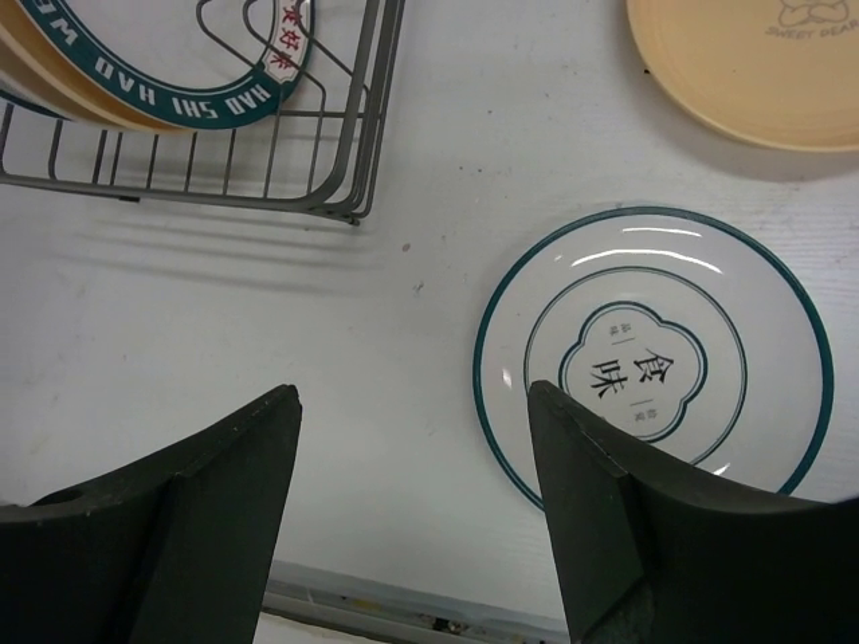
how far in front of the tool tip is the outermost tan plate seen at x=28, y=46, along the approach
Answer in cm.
I'd say 16.1 cm.
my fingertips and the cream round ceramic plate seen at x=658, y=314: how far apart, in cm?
Distance is 19.9 cm.
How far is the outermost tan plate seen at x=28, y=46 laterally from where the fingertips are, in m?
Estimate: 0.171 m to the left.
